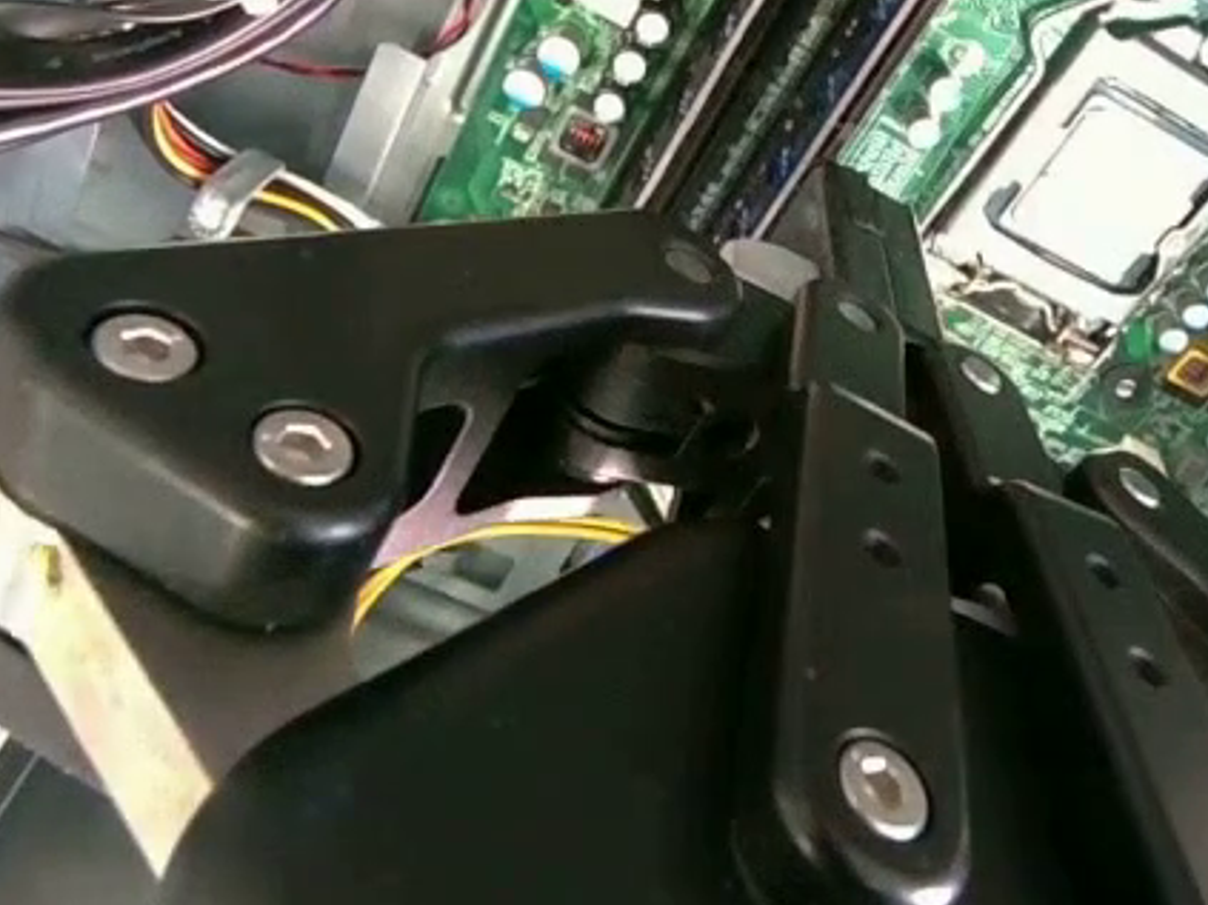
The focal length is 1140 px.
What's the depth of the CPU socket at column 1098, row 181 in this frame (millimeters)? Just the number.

226

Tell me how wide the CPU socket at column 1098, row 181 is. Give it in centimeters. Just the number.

5.6

